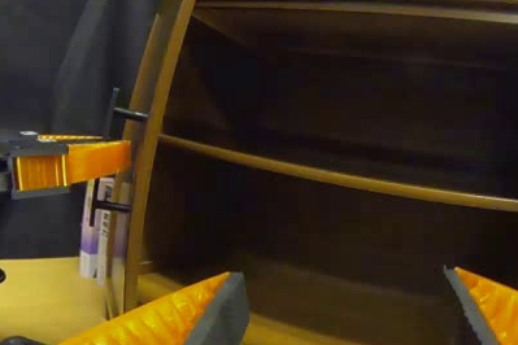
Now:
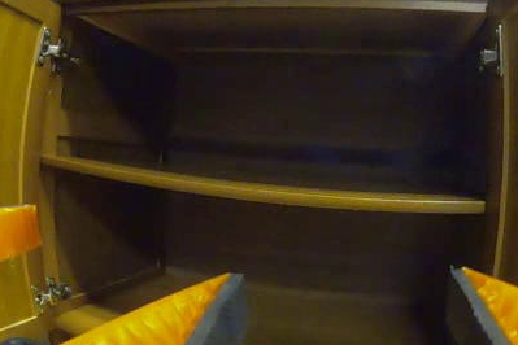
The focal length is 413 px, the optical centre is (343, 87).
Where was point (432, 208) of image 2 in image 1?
[485, 203]
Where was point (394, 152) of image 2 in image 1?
[465, 158]
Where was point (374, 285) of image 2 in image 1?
[428, 285]
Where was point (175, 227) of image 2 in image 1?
[250, 211]
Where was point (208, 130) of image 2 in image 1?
[293, 123]
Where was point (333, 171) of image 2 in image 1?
[405, 171]
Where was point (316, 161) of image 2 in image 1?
[390, 160]
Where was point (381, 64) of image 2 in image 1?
[461, 73]
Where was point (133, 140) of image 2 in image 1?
[221, 127]
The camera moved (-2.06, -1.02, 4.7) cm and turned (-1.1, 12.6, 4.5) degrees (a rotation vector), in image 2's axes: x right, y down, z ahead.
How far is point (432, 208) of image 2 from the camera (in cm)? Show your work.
Same point in image 1: (485, 203)
Lens distortion: too large to triangulate
Estimated depth: about 36.3 cm
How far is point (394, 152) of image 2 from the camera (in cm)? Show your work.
Same point in image 1: (465, 158)
Lens distortion: too large to triangulate
Estimated depth: about 76.9 cm
